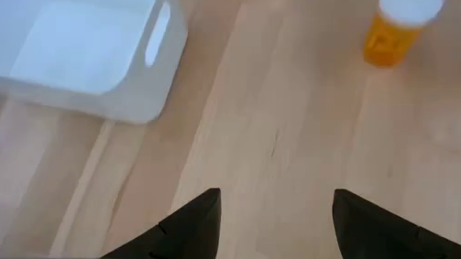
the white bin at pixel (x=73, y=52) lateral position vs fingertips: Left 19.9 centimetres.
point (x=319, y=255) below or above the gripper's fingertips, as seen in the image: Below.
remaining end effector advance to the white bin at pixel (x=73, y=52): 23.6 centimetres.
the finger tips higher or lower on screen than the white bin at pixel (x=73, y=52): Lower.
